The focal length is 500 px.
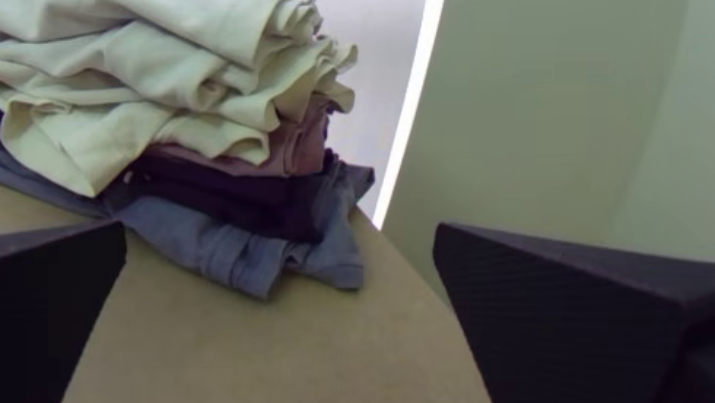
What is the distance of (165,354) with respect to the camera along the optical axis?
0.237m

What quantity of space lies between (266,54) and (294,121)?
0.172 ft

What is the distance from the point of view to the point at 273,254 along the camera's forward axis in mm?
305

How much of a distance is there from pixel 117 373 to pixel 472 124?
29.09 inches

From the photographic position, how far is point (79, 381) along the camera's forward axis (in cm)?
20.2

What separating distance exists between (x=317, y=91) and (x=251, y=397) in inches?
8.12

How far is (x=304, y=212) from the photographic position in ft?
1.043

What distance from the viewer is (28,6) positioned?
0.272m

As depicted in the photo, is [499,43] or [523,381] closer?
[523,381]

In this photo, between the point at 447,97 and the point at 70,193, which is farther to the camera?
the point at 447,97

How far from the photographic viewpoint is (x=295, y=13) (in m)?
0.283

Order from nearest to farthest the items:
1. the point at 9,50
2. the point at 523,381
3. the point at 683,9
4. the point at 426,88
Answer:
1. the point at 523,381
2. the point at 9,50
3. the point at 426,88
4. the point at 683,9

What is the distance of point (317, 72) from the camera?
0.307 meters

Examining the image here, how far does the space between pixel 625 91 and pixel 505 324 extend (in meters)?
1.213

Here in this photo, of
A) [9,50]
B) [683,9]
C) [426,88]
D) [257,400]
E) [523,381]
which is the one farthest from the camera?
[683,9]

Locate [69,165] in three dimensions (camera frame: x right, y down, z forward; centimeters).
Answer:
(-18.6, -1.8, 28.8)

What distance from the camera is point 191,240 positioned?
0.292 m

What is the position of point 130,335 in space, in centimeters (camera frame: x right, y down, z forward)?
(-11.6, 7.5, 24.0)

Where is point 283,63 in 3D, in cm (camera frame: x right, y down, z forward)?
(-4.4, -8.2, 29.0)

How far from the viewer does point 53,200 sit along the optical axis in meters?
0.311

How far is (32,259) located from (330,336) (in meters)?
0.233

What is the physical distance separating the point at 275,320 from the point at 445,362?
10.3cm

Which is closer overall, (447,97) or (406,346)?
(406,346)
